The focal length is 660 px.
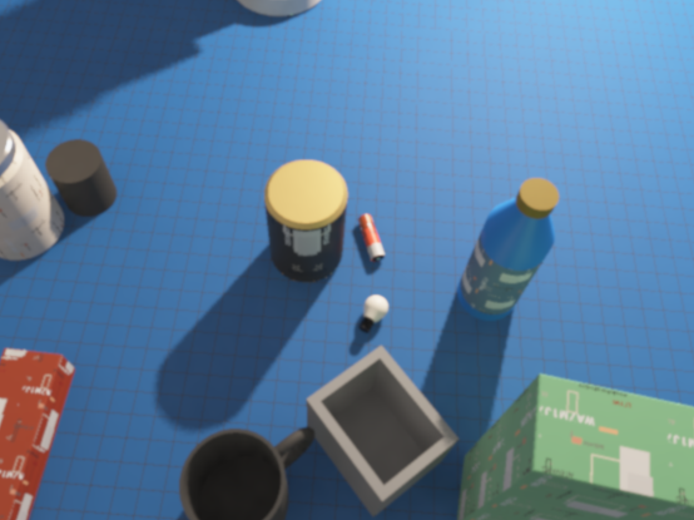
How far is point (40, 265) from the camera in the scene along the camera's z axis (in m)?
0.659

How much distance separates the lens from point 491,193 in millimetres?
726

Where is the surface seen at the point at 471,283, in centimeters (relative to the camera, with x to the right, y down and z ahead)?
(11.6, 2.2, 61.8)

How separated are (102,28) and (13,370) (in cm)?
46.0

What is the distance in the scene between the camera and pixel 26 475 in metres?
0.534

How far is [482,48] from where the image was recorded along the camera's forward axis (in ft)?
2.729

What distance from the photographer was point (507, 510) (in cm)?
47.1

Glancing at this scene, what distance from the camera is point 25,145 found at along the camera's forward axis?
72.8 cm

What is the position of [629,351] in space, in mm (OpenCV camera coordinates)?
(272, 88, 644)

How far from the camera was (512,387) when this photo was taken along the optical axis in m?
0.621

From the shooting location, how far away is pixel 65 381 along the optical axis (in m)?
0.590

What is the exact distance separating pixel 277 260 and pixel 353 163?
0.161 metres

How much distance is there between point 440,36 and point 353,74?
13.0cm

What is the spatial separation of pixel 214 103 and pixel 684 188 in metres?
0.540

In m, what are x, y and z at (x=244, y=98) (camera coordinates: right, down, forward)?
(-0.120, -0.190, 0.775)

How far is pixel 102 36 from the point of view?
81.2cm

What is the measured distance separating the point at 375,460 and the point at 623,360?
0.259m

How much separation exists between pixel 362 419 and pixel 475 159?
324 mm
